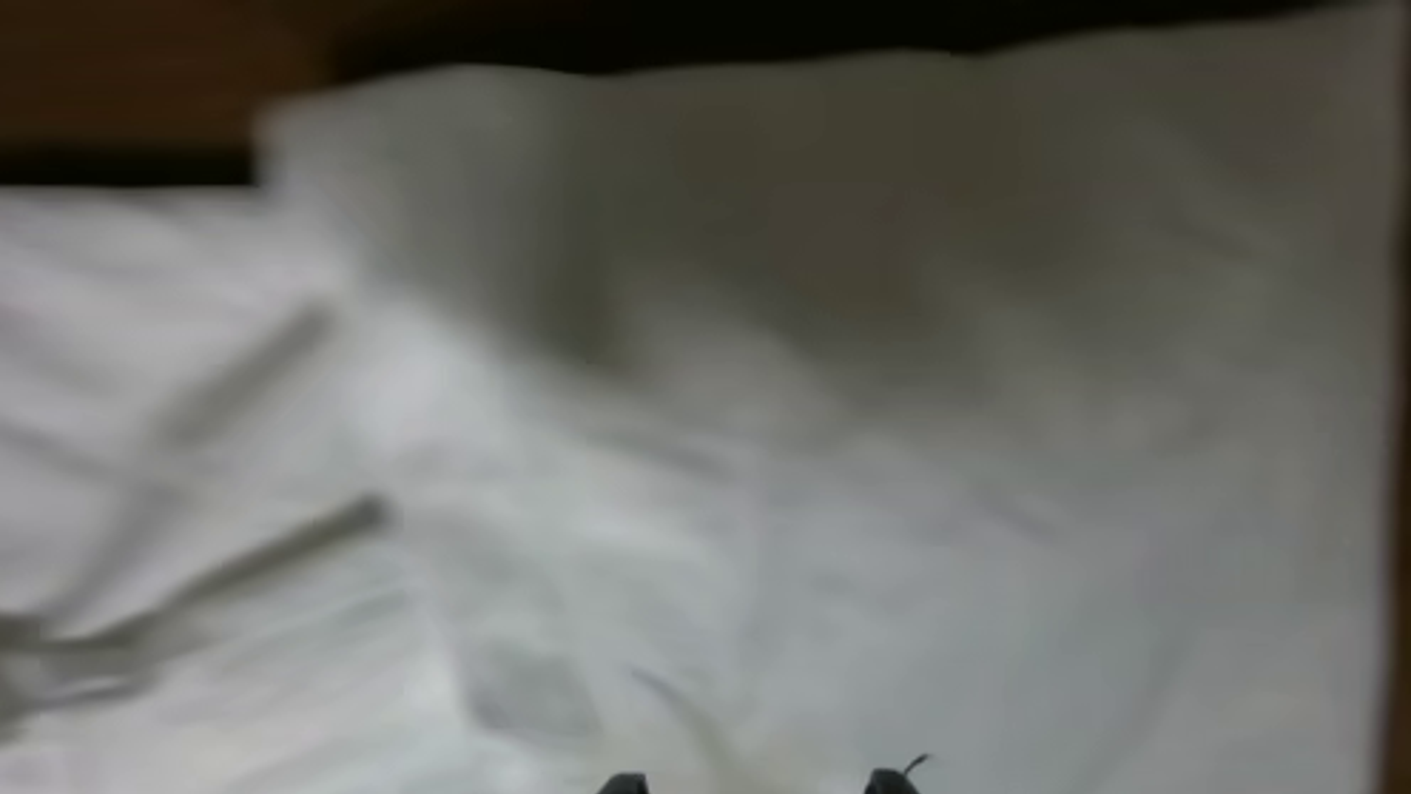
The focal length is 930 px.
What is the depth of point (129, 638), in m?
0.176
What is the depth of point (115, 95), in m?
0.152
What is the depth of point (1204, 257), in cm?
18.8
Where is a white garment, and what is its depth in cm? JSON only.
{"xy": [871, 374], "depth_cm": 18.2}
